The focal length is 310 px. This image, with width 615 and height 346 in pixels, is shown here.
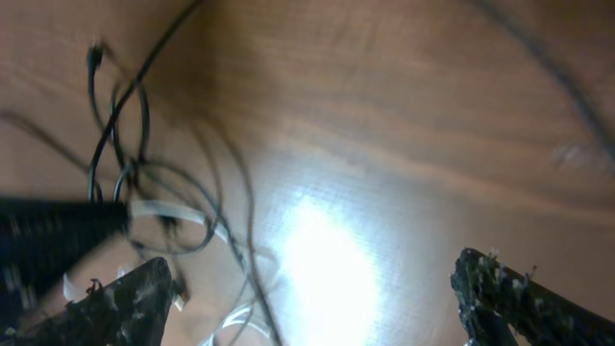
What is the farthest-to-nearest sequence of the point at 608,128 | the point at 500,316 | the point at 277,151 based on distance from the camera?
1. the point at 277,151
2. the point at 608,128
3. the point at 500,316

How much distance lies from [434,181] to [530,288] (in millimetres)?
161

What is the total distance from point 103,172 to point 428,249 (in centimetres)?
33.1

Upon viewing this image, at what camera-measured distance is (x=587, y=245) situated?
0.198m

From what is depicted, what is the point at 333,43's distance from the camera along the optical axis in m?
0.224

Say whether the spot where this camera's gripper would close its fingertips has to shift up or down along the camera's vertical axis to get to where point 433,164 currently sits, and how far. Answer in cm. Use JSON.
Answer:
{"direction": "up", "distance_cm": 4.0}

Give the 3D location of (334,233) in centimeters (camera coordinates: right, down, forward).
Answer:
(2.5, 5.0, 25.7)

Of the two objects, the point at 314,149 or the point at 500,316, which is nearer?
the point at 500,316

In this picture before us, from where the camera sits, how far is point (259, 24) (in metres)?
0.239

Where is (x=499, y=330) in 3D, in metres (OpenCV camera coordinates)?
(0.050, 0.041, 0.080)

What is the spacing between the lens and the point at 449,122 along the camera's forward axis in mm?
210

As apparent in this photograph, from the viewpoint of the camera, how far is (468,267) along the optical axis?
3.36 inches

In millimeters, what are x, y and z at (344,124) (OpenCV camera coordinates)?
(30, -35, 234)

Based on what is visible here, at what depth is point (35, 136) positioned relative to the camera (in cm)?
36.0

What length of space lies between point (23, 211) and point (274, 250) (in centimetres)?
17.6

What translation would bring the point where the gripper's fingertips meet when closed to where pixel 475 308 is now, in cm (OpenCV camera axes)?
(4.6, 0.2, -1.2)

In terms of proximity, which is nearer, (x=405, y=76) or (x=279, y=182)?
(x=405, y=76)

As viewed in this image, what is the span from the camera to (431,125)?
0.214 m

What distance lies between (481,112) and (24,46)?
44.6 cm

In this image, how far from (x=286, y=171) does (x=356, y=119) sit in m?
0.072

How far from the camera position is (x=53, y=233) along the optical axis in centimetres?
17.1

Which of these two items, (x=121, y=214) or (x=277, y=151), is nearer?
(x=121, y=214)

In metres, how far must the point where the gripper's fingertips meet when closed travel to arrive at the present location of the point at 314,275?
0.186

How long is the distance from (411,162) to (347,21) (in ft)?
0.359

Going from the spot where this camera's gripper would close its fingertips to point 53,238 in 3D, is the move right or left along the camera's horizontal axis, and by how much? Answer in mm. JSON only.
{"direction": "left", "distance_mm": 138}

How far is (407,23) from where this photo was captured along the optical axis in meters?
0.205

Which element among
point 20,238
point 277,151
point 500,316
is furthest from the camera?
point 277,151
